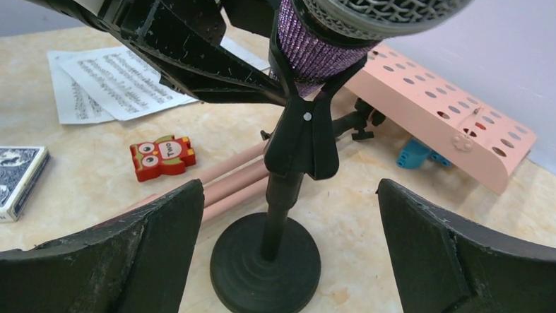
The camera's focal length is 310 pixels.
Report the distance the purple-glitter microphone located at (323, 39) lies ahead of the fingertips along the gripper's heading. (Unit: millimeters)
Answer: ~12 mm
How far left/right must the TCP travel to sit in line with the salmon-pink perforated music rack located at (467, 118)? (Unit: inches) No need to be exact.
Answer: right by 10 in
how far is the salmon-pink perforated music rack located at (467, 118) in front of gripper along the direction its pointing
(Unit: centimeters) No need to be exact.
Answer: ~25 cm
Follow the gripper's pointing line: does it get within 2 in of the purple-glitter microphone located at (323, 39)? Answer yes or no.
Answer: no
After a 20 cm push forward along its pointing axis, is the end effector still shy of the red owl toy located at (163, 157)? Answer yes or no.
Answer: no
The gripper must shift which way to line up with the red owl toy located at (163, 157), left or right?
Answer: left
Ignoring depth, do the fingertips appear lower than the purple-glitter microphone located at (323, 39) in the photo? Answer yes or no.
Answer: yes
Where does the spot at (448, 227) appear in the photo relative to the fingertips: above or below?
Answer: below
